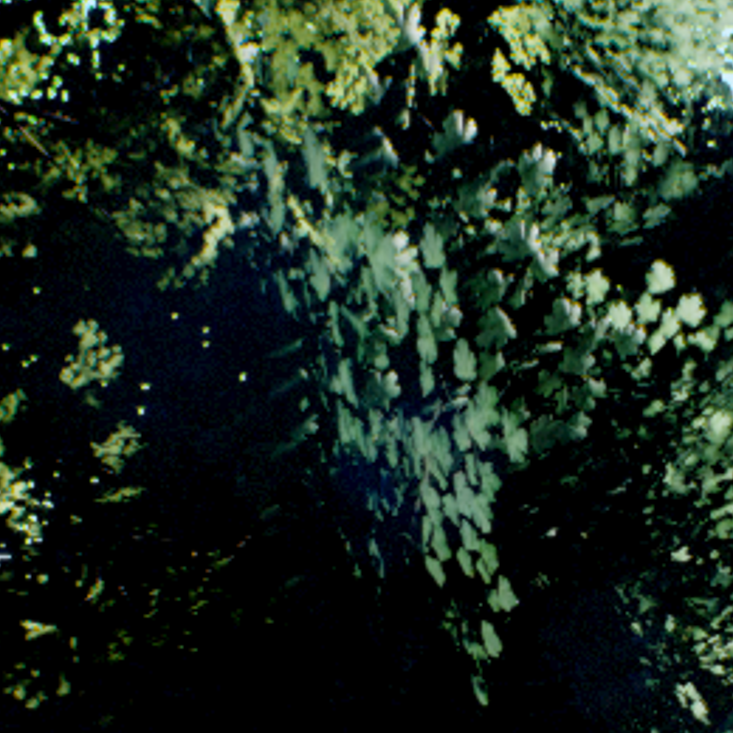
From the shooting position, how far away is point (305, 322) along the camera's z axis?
37.9 feet

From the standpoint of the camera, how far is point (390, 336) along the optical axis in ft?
39.5

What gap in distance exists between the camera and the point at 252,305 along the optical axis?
13325 mm

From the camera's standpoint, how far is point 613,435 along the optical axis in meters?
16.3

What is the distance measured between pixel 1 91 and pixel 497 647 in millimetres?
8038

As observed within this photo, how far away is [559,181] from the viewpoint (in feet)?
71.4

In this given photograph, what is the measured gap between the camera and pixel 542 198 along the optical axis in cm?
1741

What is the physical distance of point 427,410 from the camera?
1389cm

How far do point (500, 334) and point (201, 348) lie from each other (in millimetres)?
4410

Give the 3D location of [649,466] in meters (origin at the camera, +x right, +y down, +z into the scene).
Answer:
(5.19, 1.76, 16.04)

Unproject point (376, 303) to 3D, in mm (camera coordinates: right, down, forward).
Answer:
(185, -733, 11866)

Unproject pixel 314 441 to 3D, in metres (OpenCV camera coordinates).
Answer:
(-0.67, 1.05, 12.68)

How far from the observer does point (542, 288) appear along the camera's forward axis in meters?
16.2

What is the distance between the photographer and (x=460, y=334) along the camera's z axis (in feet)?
48.9
